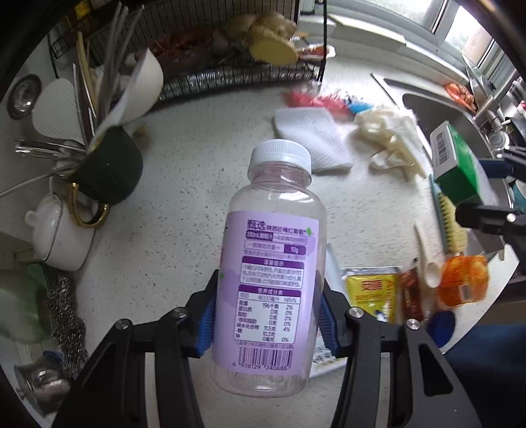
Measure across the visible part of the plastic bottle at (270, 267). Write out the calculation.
Physical size ≈ 4.8 cm
Edge pixels: (220, 262), (323, 274)
Size in the image = √((323 - 220)² + (274 - 262)²) = 104 px
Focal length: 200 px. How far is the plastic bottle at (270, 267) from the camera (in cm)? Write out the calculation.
Depth = focal length × physical size / size in the image = 200 × 4.8 / 104 = 9.2 cm
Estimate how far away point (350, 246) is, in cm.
18.4
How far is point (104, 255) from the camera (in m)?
0.172
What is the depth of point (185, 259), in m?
0.176
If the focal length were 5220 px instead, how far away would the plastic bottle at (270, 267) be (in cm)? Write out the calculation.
Depth = focal length × physical size / size in the image = 5220 × 4.8 / 104 = 240.9 cm
